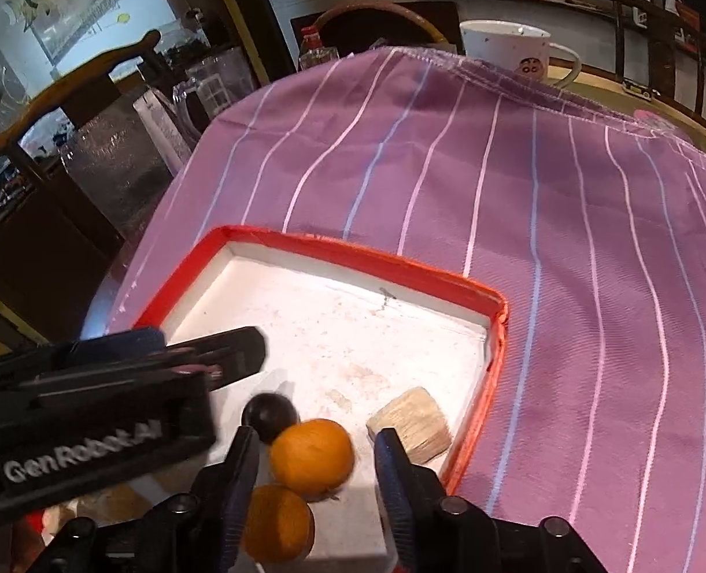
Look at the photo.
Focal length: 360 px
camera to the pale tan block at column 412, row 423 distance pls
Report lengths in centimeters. I'd say 13.2 centimeters.
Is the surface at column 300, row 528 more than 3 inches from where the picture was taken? Yes.
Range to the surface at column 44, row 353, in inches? I'd estimate 4.2 inches.
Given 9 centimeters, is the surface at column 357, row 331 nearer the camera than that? No.
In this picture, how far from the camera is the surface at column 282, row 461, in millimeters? Looks like 127 millimeters.
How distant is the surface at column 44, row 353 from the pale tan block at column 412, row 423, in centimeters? Straight line: 15.9 centimeters.
